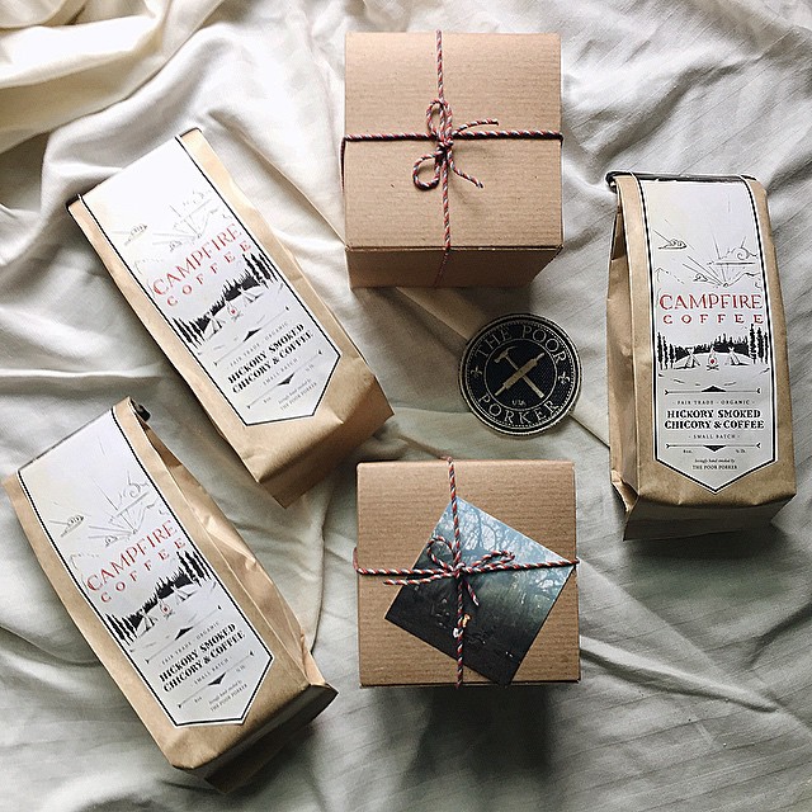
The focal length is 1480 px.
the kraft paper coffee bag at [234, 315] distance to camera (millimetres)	760
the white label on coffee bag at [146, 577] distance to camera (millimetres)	743
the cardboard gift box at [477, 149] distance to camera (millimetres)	750
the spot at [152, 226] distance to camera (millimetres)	765
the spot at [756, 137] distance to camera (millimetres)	833
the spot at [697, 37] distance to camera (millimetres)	836
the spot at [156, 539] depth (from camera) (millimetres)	745
